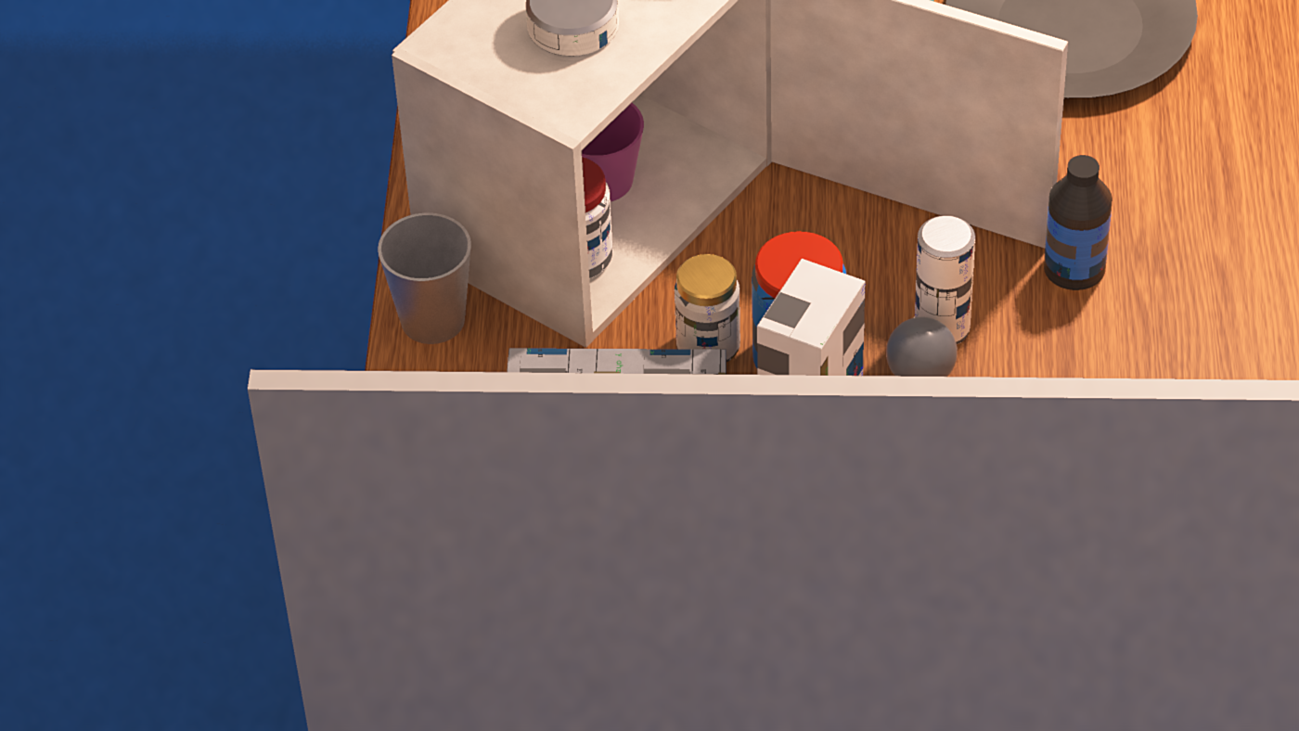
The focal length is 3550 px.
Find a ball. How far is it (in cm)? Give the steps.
Position in the image: (921, 349)
Edge pixels: (886, 346), (956, 346)
Apparent span = 956 - 886 = 70 px
Real span ≈ 6.5 cm
Distance = focal length × real span / apparent span = 3550 × 6.5 / 70 = 329.6 cm
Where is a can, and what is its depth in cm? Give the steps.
Position in the image: (945, 274)
Edge pixels: (941, 322), (947, 216)
Apparent span = √((947 - 941)² + (322 - 216)²) = 106 px
Real span ≈ 10.4 cm
Distance = focal length × real span / apparent span = 3550 × 10.4 / 106 = 348.3 cm
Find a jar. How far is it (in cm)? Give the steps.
Position in the image: (707, 305)
Edge pixels: (707, 254), (707, 349)
Apparent span = 349 - 254 = 95 px
Real span ≈ 9.0 cm
Distance = focal length × real span / apparent span = 3550 × 9.0 / 95 = 336.3 cm
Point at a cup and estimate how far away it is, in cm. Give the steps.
Position in the image: (427, 275)
Edge pixels: (416, 341), (427, 213)
Apparent span = √((427 - 416)² + (341 - 213)²) = 128 px
Real span ≈ 12.3 cm
Distance = focal length × real span / apparent span = 3550 × 12.3 / 128 = 341.1 cm
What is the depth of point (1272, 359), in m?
3.357
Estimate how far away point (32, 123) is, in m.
4.944
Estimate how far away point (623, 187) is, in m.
3.496
